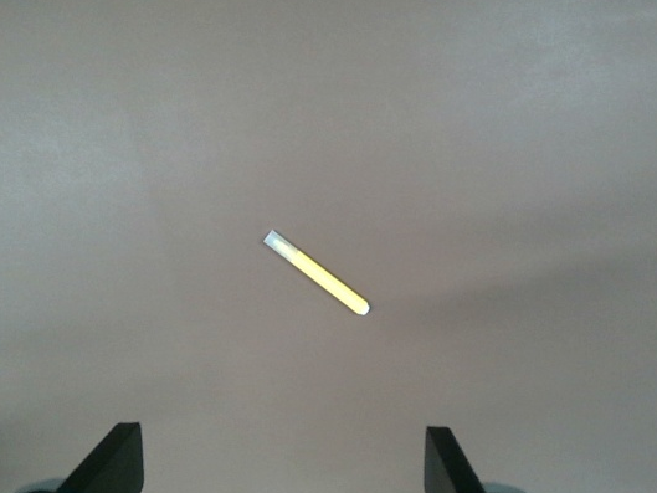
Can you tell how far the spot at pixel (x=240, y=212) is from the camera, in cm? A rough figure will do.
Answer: ~50 centimetres.
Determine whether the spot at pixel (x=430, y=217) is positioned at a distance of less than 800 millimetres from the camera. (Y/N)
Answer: Y.
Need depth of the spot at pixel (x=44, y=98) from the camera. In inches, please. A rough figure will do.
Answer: ~18 inches.
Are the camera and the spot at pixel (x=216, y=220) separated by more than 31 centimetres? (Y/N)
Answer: Y.
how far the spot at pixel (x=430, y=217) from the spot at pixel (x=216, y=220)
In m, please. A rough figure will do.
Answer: ~0.22 metres.
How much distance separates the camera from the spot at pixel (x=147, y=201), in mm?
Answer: ~490 millimetres.
